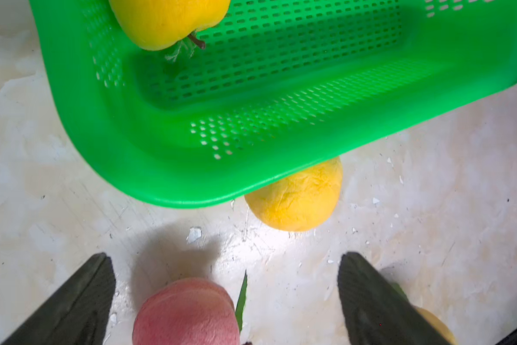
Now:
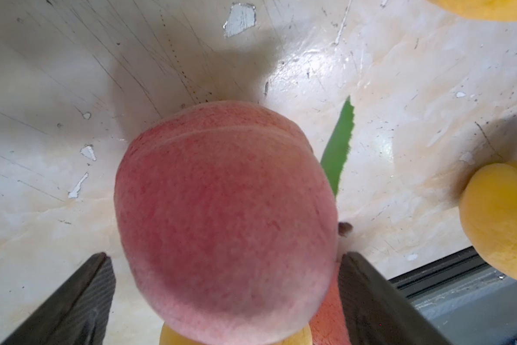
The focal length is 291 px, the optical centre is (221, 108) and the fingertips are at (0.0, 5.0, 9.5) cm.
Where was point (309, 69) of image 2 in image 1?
[233, 255]
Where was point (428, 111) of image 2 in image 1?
[314, 274]
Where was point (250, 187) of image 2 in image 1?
[194, 316]
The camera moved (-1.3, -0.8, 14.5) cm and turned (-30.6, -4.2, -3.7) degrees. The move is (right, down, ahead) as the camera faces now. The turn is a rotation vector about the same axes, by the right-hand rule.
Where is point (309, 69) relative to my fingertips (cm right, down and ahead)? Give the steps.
Match in image 1: (233, 255)
Lens distortion: small
Without the rotation = (233, 255) rotated by (30.6, 4.2, 3.7) degrees = (249, 90)
Shift in x = 249 - 309 = -60 px
Pixels from centre = 249 - 221 = 28 px
Depth = (focal length * move right - pixels from centre * move ahead) / shift = (291 * (-1.3) - 28 * 14.5) / (-60) = (-378.3 - 406) / (-60) = -784.3 / (-60) = 13.1 cm
Right of the camera ≈ 4.0 cm
Down from the camera ≈ -1.6 cm
From the fingertips = (right, down, depth) - fingertips = (4.0, -1.6, 13.1) - (0.0, 5.0, 9.5) = (4.0, -6.6, 3.6) cm
Would closing now pinch that exact spot? no
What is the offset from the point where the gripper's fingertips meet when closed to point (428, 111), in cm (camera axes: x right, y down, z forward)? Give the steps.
Match in image 1: (314, 274)
Lens distortion: small
Without the rotation = (314, 274) rotated by (30.6, 4.2, 3.7) degrees = (319, 111)
Shift in x = 319 - 428 = -109 px
Pixels from centre = 319 - 221 = 98 px
Depth = (focal length * move right - pixels from centre * move ahead) / shift = (291 * (-1.3) - 98 * 14.5) / (-109) = (-378.3 - 1421) / (-109) = -1799.3 / (-109) = 16.5 cm
Right of the camera = (x - centre x) * depth / focal length = (428 - 221) * 16.5 / 291 = 11.7 cm
Down from the camera = (y - centre y) * depth / focal length = (111 - 108) * 16.5 / 291 = 0.2 cm
From the fingertips = (right, down, depth) - fingertips = (11.7, 0.2, 16.5) - (0.0, 5.0, 9.5) = (11.7, -4.8, 7.0) cm
Would closing now pinch that exact spot? no
